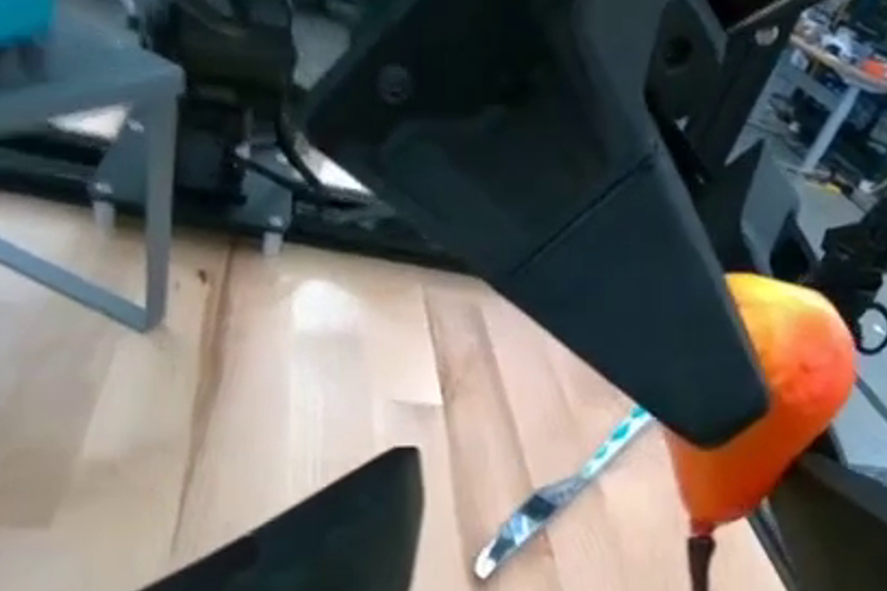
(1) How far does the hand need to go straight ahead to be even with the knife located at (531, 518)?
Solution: Something like 23.8 centimetres.
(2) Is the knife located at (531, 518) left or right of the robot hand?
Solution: The knife located at (531, 518)? left.
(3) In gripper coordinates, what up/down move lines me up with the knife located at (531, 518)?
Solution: The gripper should go 15.7 centimetres down.
